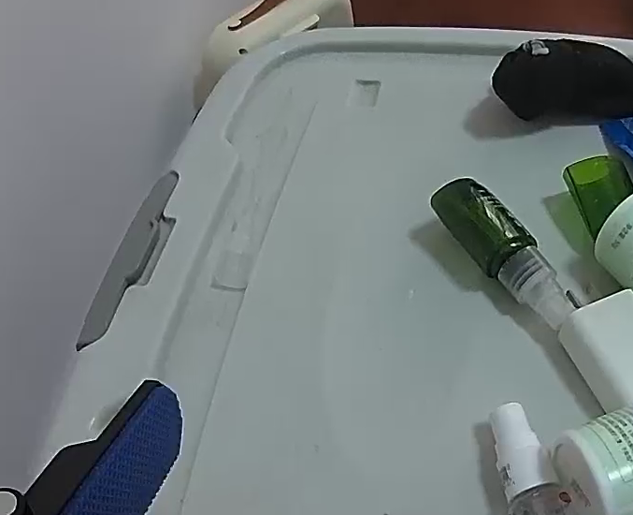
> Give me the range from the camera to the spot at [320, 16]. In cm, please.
60.9
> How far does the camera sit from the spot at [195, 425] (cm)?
23.4
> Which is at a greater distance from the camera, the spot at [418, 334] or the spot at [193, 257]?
spot at [193, 257]
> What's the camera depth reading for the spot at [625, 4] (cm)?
95.6
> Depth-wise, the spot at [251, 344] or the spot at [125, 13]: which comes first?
spot at [251, 344]
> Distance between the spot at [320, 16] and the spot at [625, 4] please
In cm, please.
74.6
